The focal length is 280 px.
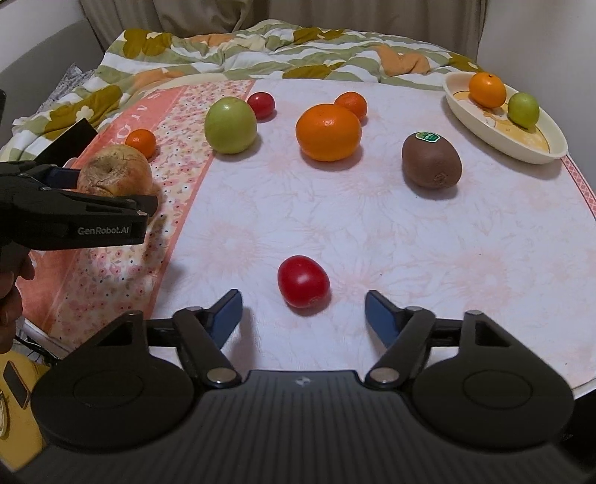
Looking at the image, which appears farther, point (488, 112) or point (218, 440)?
point (488, 112)

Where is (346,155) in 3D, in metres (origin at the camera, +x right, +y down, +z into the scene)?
(0.040, -0.067, 0.240)

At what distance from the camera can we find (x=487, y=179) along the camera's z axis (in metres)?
0.23

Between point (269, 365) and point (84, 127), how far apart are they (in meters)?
0.77

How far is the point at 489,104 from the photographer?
0.29m

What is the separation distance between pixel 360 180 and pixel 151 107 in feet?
1.04

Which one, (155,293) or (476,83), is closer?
(155,293)

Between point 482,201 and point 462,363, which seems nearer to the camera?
point 462,363

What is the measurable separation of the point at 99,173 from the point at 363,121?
0.27m

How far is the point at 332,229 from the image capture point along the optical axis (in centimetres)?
20.7

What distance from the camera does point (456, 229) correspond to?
202 mm

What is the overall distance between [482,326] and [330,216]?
15.1cm

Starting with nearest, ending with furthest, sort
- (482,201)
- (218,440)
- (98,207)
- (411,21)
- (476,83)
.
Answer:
(218,440) < (98,207) < (482,201) < (476,83) < (411,21)

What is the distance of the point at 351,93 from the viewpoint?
27.0 centimetres

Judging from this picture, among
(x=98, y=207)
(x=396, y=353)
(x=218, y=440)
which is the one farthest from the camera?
(x=98, y=207)

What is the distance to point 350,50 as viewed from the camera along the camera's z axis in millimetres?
860

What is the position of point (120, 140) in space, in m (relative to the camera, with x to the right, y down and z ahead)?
(-0.238, -0.119, 0.296)

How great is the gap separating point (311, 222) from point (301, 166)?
0.208ft

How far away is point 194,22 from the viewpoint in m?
1.03

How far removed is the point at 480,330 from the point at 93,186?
0.831 ft

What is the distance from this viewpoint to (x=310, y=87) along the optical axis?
34.0 centimetres

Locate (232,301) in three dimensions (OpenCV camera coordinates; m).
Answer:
(-0.032, 0.033, 0.124)

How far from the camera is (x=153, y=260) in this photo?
19.7 centimetres
